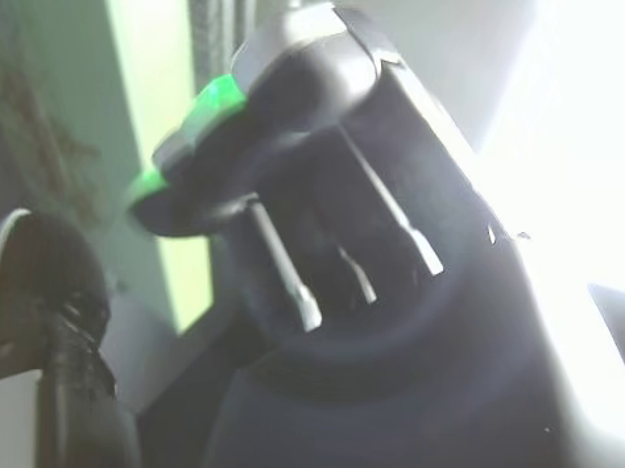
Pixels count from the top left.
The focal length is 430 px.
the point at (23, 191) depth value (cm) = 33.9
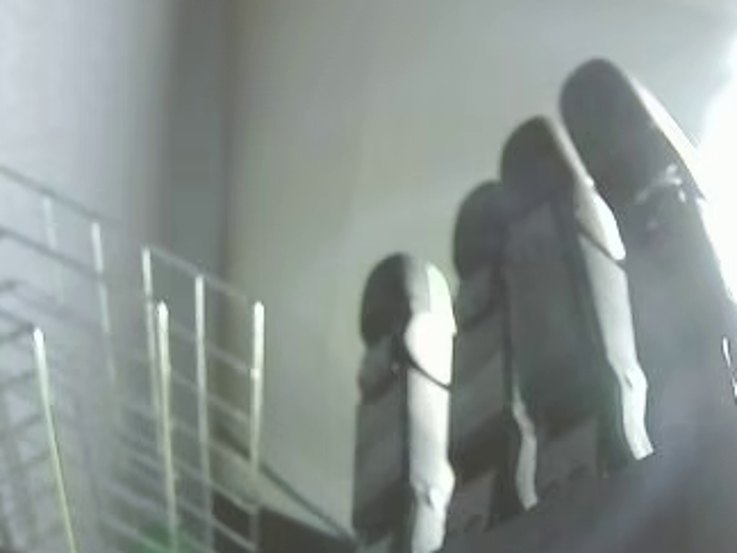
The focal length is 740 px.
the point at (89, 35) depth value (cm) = 37.9
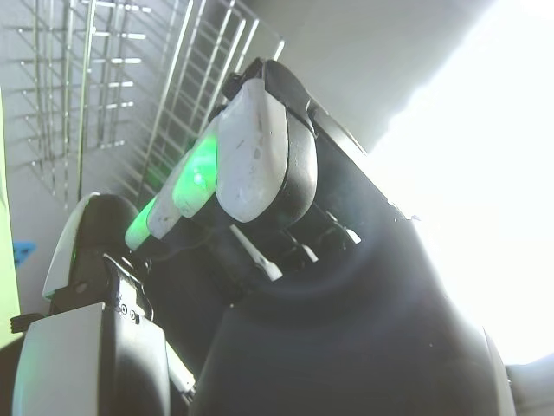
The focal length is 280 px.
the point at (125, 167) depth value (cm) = 43.6
